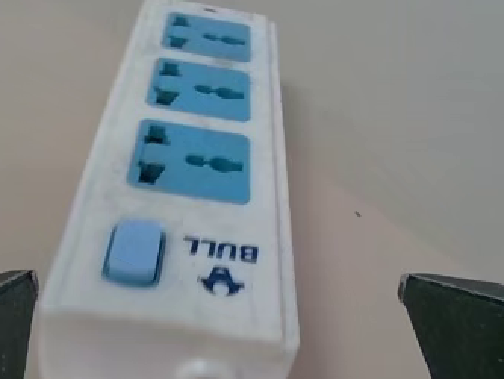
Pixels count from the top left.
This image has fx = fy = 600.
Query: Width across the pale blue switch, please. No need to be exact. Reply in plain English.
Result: The pale blue switch measures 0.01 metres across.
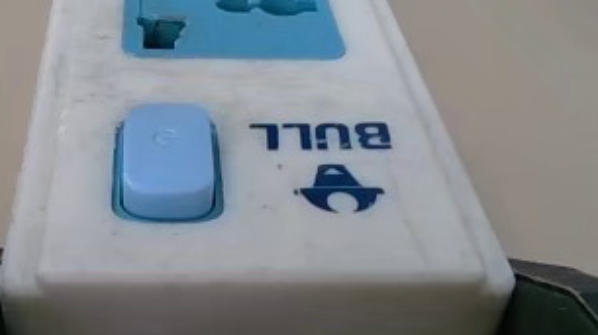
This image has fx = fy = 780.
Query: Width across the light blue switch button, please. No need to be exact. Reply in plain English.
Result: The light blue switch button measures 0.01 metres across.
